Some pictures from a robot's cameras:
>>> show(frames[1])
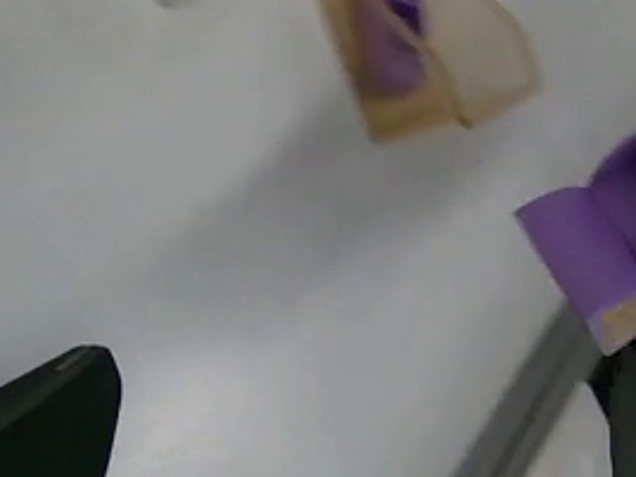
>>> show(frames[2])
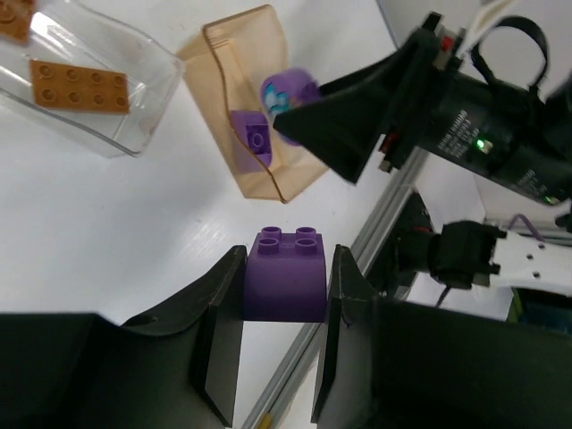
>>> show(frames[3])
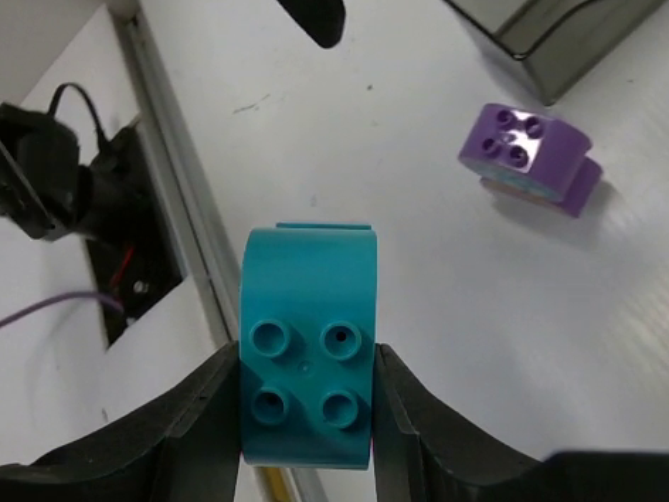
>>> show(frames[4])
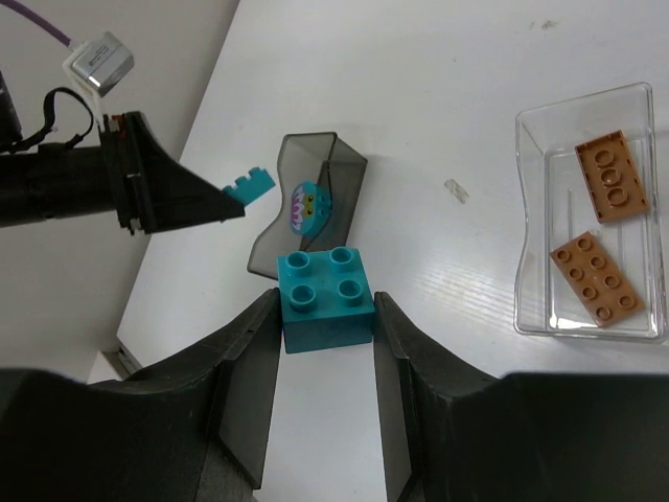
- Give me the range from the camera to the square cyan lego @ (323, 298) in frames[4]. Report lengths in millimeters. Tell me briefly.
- Around 144 millimeters.
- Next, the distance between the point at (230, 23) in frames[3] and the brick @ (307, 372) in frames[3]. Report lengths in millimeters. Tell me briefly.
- Somewhere around 485 millimeters.
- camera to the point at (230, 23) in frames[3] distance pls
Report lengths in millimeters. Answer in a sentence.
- The camera is 537 millimeters from the point at (230, 23) in frames[3].
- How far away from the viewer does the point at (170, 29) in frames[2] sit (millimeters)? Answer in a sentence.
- I'd estimate 312 millimeters.
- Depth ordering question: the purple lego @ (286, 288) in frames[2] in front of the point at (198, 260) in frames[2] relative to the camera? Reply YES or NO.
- YES
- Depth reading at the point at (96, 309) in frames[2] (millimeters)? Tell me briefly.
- Around 282 millimeters.
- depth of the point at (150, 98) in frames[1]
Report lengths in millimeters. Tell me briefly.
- About 418 millimeters.
